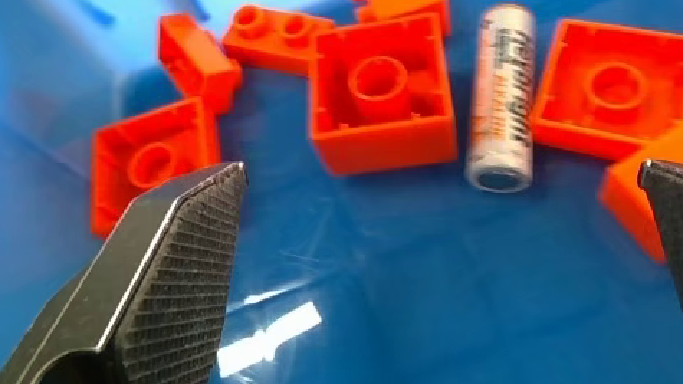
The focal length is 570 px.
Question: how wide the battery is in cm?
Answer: 1.4

